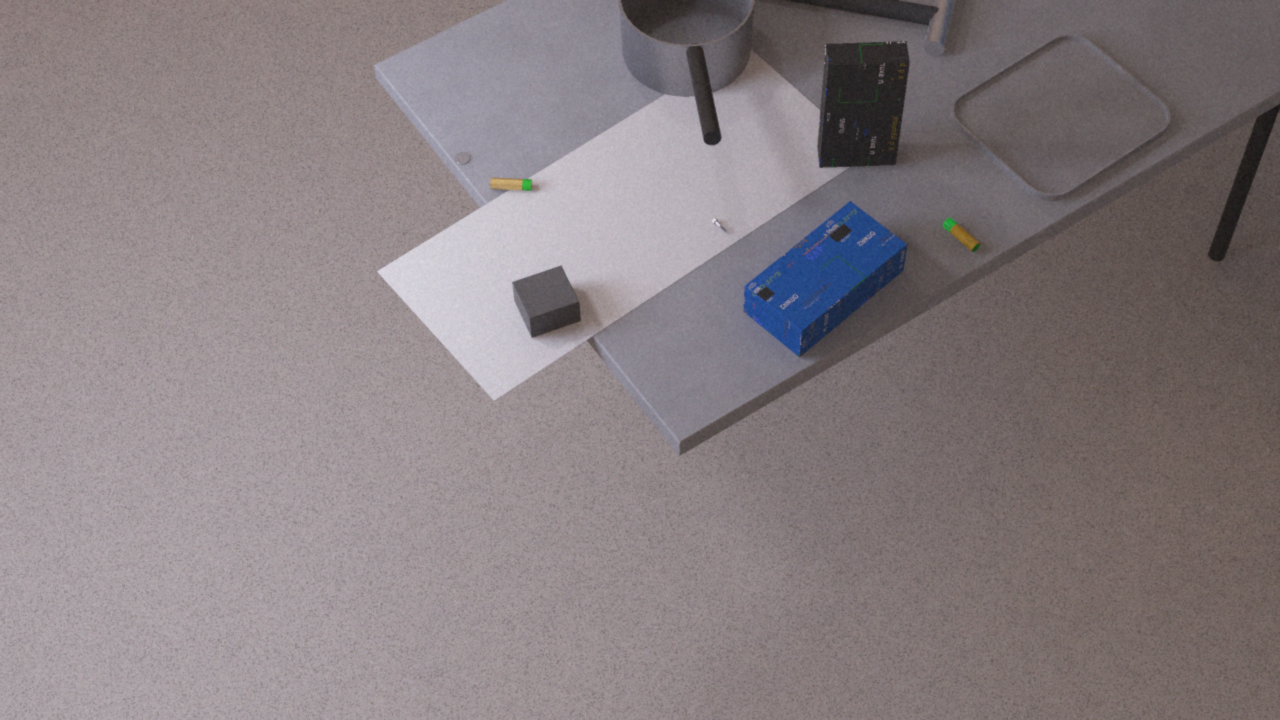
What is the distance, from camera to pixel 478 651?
299.0cm

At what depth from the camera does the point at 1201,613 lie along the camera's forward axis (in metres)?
3.004

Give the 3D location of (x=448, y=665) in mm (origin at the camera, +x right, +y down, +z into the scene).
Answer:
(-285, 454, 2978)

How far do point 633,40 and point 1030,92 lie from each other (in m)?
0.503

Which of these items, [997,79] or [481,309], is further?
[997,79]

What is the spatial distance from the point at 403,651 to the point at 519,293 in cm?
88.0

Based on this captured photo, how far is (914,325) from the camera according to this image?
3307 mm

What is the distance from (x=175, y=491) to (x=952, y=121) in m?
1.395

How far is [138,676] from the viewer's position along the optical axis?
297.7cm

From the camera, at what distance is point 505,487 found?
3.148 meters

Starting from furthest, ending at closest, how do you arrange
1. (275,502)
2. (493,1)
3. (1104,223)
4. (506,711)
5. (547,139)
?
1. (493,1)
2. (1104,223)
3. (275,502)
4. (506,711)
5. (547,139)

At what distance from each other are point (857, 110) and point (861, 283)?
8.65 inches

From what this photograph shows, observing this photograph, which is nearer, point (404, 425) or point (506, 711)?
point (506, 711)

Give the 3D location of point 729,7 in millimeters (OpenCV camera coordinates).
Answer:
(116, -455, 2590)

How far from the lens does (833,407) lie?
322.0 centimetres

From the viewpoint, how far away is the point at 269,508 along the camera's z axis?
3135 millimetres

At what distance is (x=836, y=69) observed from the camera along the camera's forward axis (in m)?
2.310
